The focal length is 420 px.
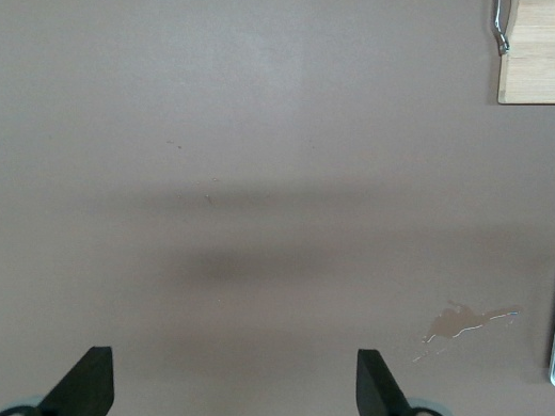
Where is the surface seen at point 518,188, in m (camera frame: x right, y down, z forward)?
(0.321, -0.026, 0.560)

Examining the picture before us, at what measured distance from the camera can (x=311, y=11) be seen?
49.4 centimetres

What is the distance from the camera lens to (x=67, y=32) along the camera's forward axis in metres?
0.482

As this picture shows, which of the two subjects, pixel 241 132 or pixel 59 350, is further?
pixel 59 350

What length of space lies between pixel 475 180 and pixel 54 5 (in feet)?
1.871

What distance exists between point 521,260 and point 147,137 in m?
0.533

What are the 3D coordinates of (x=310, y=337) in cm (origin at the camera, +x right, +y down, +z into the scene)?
(4.6, 18.4, 59.2)

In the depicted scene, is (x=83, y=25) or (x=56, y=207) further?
(x=56, y=207)

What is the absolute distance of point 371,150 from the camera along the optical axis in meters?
0.537

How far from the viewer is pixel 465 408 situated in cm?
63.3

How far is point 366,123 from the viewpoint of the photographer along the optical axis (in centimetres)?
52.9

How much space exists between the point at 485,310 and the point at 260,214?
350mm

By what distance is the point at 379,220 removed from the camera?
0.559 m

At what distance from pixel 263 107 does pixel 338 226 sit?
186 millimetres

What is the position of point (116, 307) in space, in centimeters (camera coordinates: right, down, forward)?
(-22.3, 13.8, 56.5)

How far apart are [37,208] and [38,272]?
9.0cm

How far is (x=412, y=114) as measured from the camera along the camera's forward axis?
0.530 metres

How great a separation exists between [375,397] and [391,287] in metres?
0.478

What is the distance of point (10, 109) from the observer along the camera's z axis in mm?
498

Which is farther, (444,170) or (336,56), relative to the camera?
(444,170)

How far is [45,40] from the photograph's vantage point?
48.3cm
